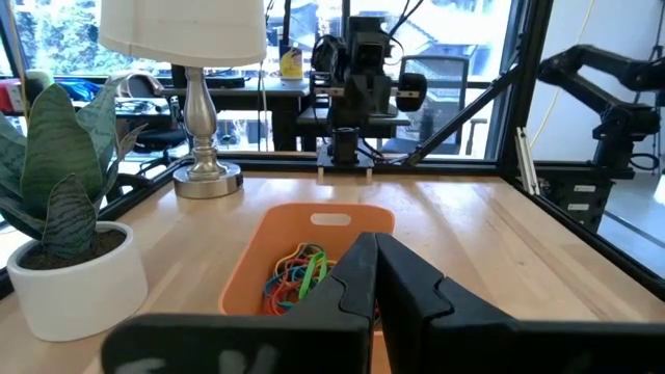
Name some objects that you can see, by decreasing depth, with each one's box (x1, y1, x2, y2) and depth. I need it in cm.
- black office chair: [127, 75, 187, 175], 204.1 cm
- black desk: [161, 78, 310, 151], 128.5 cm
- table lamp: [100, 0, 266, 198], 48.9 cm
- orange plastic bin: [218, 203, 395, 373], 40.2 cm
- potted plant: [0, 82, 148, 341], 28.7 cm

